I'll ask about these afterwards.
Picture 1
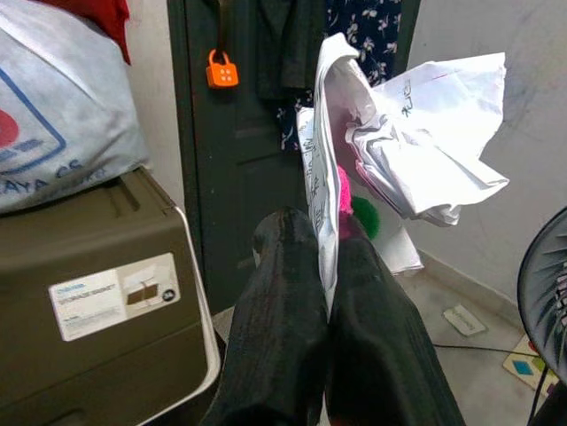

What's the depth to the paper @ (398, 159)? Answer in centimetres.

9.8 cm

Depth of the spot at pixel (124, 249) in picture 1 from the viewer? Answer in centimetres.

31.0 cm

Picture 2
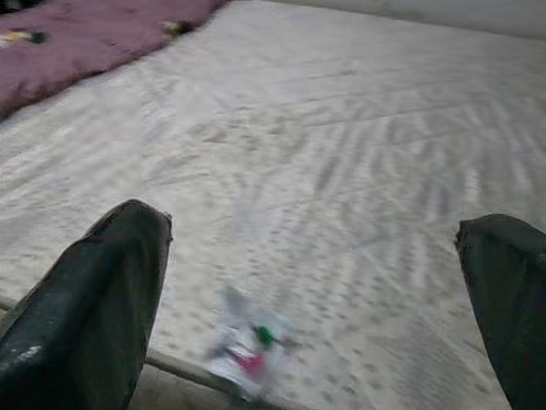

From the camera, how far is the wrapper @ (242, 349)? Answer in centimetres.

38.2 cm

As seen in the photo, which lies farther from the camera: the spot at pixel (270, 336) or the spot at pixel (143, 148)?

The spot at pixel (143, 148)

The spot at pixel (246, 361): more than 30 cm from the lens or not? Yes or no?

Yes

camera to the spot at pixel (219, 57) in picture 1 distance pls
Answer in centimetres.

79.5 cm

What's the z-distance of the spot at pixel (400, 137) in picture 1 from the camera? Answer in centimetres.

10.4 cm

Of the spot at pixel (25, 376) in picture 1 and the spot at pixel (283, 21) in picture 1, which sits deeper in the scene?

The spot at pixel (283, 21) in picture 1

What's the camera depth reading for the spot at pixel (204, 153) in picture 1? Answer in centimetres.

87.9 cm

